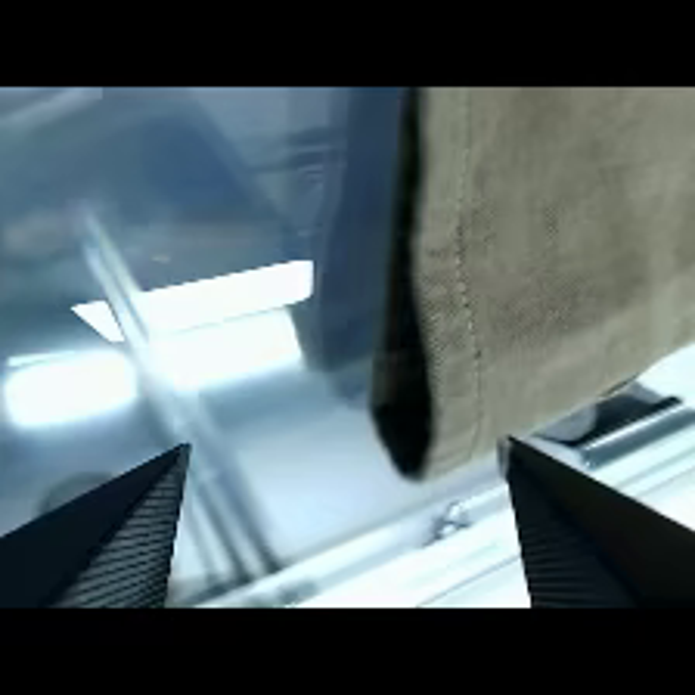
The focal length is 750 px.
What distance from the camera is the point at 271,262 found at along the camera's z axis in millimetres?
181

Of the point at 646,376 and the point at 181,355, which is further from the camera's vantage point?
the point at 646,376

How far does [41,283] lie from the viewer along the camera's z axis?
156mm

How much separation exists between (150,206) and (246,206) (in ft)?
0.074

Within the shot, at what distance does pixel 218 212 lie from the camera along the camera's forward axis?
0.167 m

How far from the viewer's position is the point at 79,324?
16.5cm

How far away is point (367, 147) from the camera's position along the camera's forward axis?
17.6cm

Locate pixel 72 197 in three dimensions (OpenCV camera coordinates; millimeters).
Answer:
(-50, -32, 149)

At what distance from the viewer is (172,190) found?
15.8cm

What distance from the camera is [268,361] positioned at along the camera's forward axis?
198 millimetres

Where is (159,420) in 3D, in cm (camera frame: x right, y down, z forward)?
(-4.2, 1.6, 19.1)

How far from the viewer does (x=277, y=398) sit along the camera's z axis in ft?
0.680

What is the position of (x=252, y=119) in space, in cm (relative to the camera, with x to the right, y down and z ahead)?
(-1.5, -5.1, 15.9)

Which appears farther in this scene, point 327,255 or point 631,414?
point 631,414

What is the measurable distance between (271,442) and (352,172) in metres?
0.081

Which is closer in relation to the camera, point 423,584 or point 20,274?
point 20,274

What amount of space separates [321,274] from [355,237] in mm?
13

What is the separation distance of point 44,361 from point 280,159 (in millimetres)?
69

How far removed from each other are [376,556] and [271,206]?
0.154 m

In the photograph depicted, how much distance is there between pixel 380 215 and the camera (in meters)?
0.189

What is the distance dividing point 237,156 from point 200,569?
0.130m
